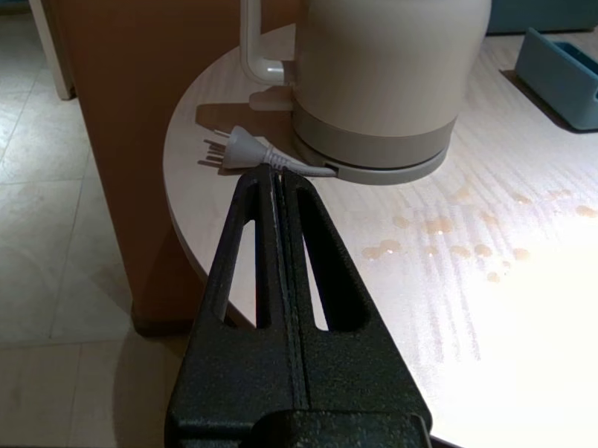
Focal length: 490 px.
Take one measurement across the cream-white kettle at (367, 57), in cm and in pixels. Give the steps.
Actual size ≈ 18.3 cm
Edges: (241, 57), (476, 57)
Size in pixels = 476 - 241 = 235 px
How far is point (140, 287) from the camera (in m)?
1.11
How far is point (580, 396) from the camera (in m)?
0.28
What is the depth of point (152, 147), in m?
0.84
